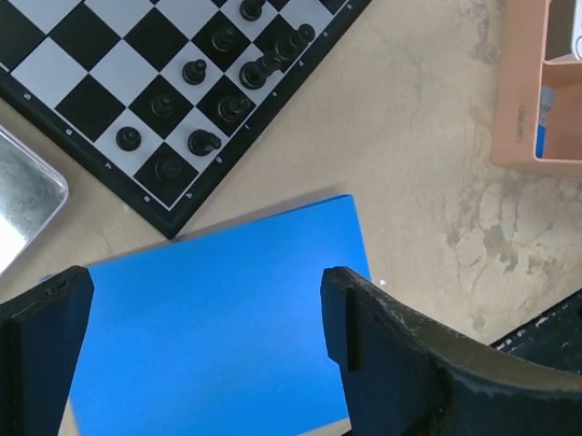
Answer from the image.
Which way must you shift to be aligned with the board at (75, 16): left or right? Left, I think.
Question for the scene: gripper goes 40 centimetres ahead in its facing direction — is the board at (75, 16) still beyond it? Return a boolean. false
